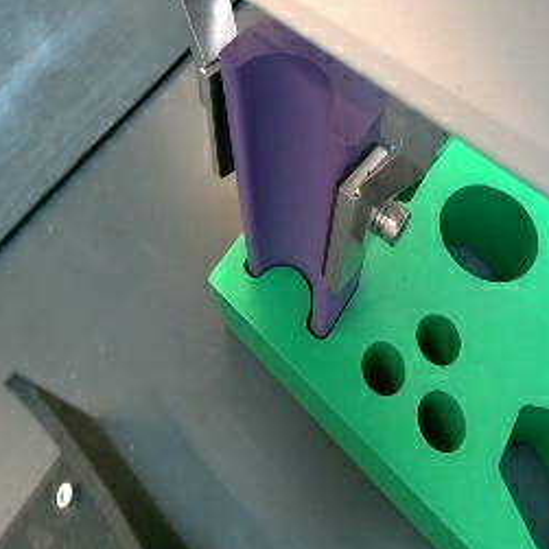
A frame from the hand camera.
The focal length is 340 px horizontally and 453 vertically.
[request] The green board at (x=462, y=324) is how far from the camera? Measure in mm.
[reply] 189
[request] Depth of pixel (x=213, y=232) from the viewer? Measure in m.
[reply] 0.284
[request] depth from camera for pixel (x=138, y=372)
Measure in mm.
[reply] 243
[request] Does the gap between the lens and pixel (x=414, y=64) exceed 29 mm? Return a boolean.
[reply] True
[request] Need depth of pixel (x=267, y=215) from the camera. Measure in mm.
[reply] 177
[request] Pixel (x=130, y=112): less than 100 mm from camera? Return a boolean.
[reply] False
